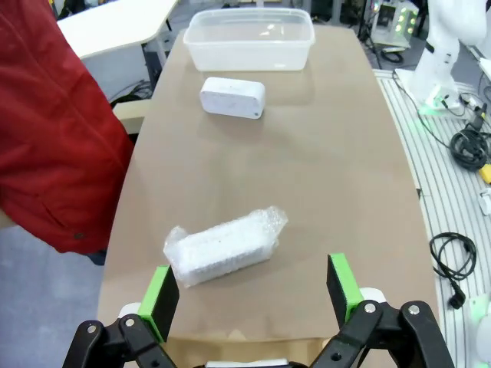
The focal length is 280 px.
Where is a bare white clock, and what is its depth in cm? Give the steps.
Pixel: (232, 97)
Opposite edges: (199, 93), (264, 101)
Size in the image = √((264 - 199)² + (101 - 93)²) = 65 px
True size ≈ 14.0 cm
Depth = focal length × true size / size in the image = 280 × 14.0 / 65 = 60.3 cm
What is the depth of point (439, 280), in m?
0.520
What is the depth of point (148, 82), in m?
2.061
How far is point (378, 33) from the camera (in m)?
2.360
